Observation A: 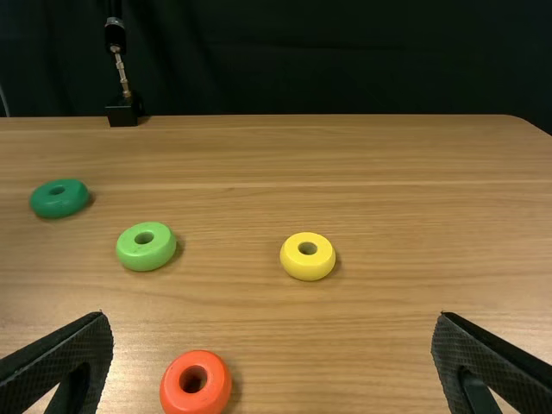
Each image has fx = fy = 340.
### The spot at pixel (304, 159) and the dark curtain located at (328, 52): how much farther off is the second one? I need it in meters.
0.171 meters

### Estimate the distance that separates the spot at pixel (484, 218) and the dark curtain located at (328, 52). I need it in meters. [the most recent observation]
0.435 meters

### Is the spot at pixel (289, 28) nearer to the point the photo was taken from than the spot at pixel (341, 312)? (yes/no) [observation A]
no

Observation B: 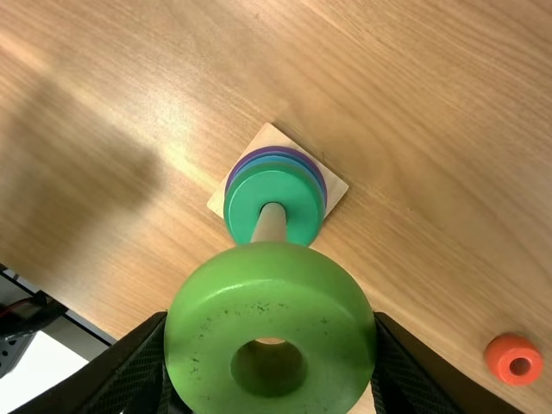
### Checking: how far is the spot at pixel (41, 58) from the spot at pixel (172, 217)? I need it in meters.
0.171 meters

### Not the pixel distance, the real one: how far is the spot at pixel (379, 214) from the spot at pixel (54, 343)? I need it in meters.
0.336 meters

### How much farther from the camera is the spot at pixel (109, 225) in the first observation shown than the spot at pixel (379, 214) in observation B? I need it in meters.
0.067 meters

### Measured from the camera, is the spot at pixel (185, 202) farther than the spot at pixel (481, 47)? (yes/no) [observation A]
no

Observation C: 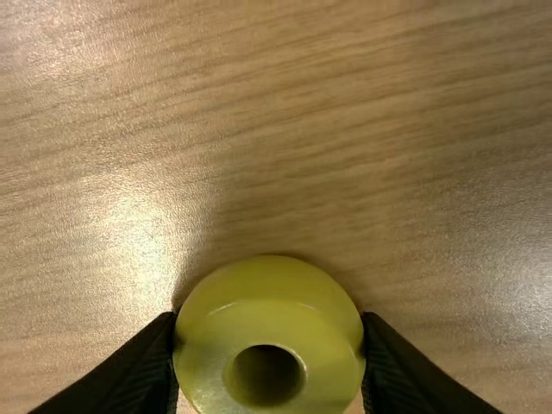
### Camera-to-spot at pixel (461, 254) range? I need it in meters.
0.090 meters

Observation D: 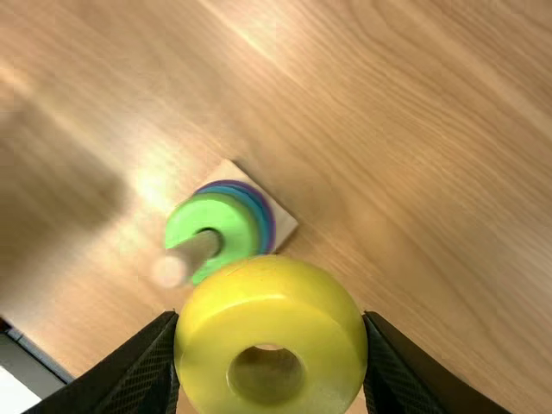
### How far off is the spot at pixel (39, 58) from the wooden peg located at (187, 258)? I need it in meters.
0.290 meters

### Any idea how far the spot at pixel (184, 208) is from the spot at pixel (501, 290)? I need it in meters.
0.296 meters

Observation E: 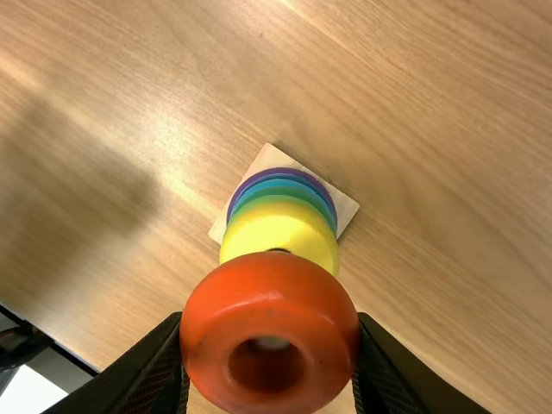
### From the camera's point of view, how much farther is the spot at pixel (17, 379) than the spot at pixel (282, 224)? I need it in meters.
0.158 meters

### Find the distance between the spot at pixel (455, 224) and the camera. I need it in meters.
0.264 meters

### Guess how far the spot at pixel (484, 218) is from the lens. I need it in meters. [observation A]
0.364 meters

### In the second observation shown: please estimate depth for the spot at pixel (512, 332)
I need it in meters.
0.302 meters

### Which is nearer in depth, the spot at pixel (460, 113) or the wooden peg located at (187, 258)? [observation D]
the wooden peg located at (187, 258)

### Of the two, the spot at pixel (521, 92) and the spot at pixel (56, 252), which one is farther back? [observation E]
the spot at pixel (56, 252)

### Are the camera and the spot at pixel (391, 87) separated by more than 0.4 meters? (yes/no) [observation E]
no

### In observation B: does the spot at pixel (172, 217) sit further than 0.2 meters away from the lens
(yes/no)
yes

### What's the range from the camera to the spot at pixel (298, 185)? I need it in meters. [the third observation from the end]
0.085 meters

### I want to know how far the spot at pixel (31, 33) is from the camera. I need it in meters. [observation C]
0.076 meters

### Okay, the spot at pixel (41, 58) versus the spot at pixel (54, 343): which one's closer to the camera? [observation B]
the spot at pixel (41, 58)

